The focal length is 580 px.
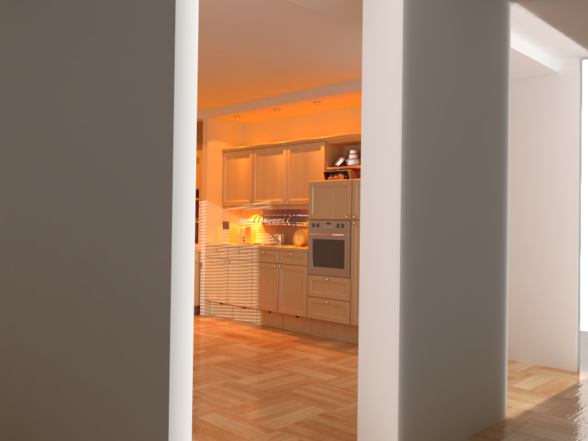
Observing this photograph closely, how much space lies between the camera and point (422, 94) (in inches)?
120

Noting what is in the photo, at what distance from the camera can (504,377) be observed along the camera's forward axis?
379 cm

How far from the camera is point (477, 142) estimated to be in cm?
350

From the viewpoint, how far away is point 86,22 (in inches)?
97.6

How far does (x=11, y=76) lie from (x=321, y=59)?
110 inches

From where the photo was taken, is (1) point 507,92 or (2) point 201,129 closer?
(1) point 507,92

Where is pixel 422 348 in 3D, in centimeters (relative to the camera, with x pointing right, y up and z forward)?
(68, -67, 306)

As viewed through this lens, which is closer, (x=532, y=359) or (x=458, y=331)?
(x=458, y=331)

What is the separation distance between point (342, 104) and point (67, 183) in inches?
176

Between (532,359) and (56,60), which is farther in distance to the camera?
(532,359)

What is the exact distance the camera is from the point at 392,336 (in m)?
2.92

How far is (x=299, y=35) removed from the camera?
449 centimetres

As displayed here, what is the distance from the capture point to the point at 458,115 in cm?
332

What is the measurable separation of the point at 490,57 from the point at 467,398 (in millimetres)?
2071

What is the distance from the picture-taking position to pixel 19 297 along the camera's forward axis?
9.64 ft

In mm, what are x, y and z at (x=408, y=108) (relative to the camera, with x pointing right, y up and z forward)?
(579, 570, 2945)

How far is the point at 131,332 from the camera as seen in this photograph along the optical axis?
2197 mm

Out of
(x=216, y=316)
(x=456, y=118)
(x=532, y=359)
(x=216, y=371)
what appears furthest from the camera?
(x=216, y=316)

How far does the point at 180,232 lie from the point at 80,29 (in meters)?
1.13

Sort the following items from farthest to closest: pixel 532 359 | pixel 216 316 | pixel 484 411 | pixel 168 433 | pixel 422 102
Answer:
pixel 216 316
pixel 532 359
pixel 484 411
pixel 422 102
pixel 168 433

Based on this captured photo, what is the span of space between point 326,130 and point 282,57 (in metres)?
1.96

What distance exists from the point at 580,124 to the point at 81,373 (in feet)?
14.9

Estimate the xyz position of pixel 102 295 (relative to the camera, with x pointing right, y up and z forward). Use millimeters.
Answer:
(-782, -307, 2353)
